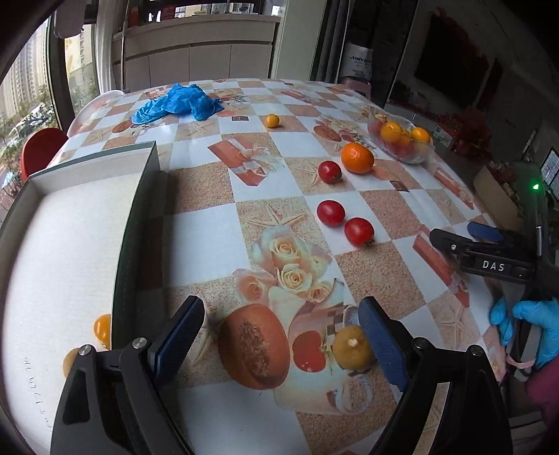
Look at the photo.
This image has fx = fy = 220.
Question: Estimate the distance from the camera to the spot at pixel (337, 218).
Answer: 16.7 centimetres.

Question: Estimate the camera's range to the spot at pixel (195, 313).
Answer: 9.8 centimetres.

Question: How far back from the lens is the spot at pixel (196, 67)?
Answer: 103.8 centimetres.

Question: Calculate the distance from the spot at pixel (215, 280) to the spot at pixel (337, 218).
Answer: 10.4 centimetres.

Question: Estimate the real-world distance between the spot at pixel (297, 69) and the spot at pixel (279, 217).
Answer: 153.4 centimetres.

Question: Say how far the spot at pixel (195, 313) is from the spot at pixel (244, 56).
Answer: 163.6 centimetres.

